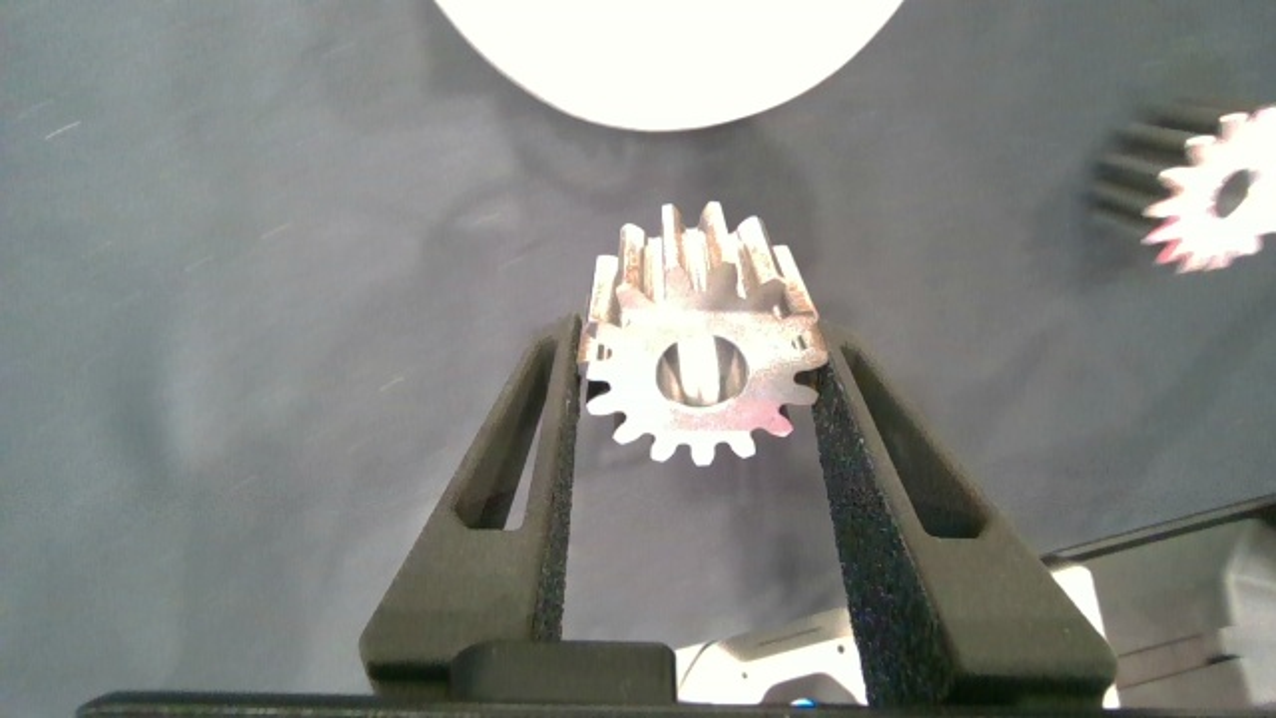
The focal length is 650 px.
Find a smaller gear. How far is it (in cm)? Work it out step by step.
Location: (1189, 170)
Opposite edges: (1186, 106), (1186, 270)
Size in pixels = 270 - 106 = 164 px
Actual size ≈ 5.1 cm
Distance from the camera = focal length * actual size / size in pixels = 650 * 5.1 / 164 = 20.2 cm
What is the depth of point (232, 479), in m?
0.221
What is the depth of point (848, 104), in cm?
19.4
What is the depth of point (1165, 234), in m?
0.197
